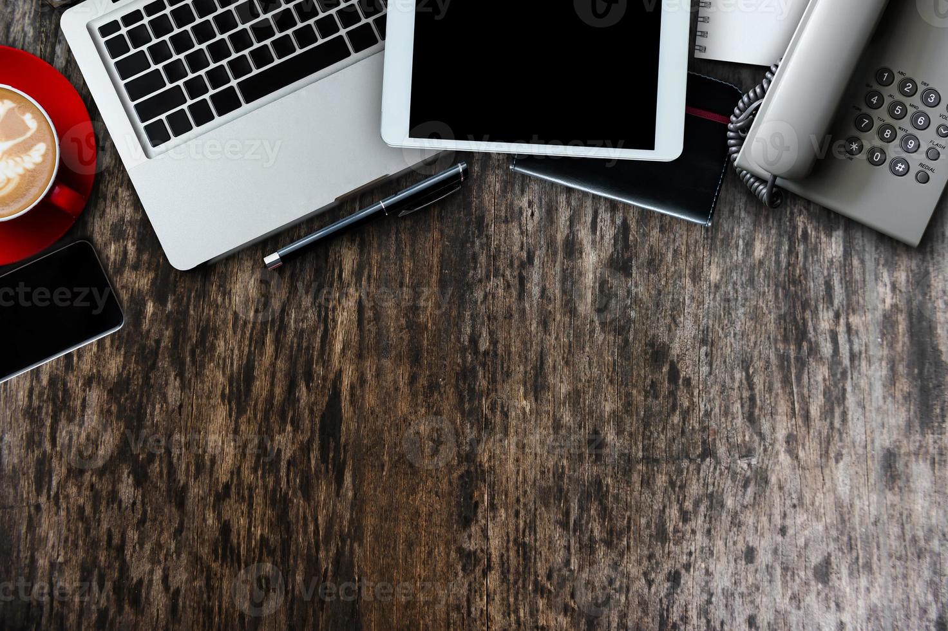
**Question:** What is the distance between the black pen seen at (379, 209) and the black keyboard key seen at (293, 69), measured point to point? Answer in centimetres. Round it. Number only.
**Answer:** 12

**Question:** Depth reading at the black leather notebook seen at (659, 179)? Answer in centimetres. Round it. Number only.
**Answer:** 49

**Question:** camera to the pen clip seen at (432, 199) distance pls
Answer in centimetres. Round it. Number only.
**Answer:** 49

